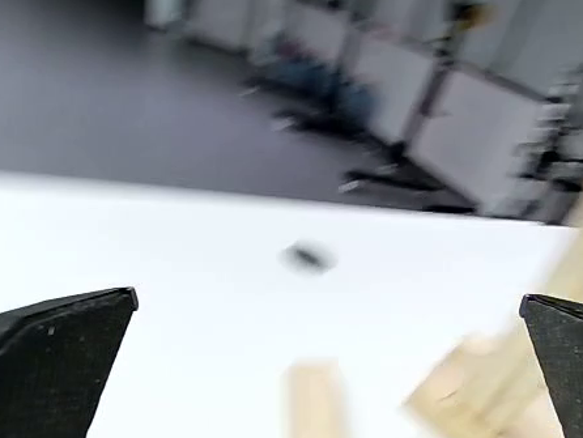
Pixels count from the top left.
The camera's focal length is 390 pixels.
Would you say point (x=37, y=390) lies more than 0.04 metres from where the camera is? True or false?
True.
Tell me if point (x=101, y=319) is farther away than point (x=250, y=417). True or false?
False.
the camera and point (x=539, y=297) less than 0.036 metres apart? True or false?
False.
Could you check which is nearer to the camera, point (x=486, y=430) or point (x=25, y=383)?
point (x=25, y=383)
